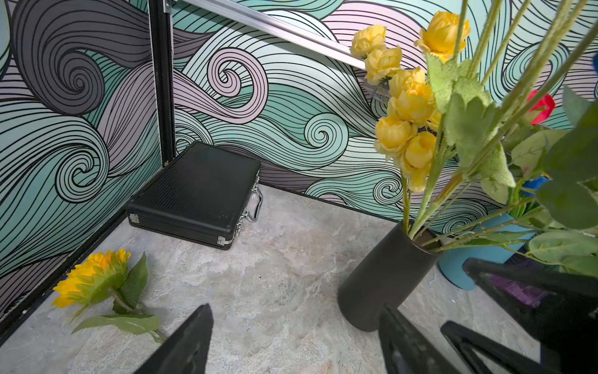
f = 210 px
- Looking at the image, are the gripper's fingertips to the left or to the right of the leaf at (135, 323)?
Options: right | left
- right
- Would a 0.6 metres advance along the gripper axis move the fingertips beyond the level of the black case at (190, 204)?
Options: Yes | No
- Yes
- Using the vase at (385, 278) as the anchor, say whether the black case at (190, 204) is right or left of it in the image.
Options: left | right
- left
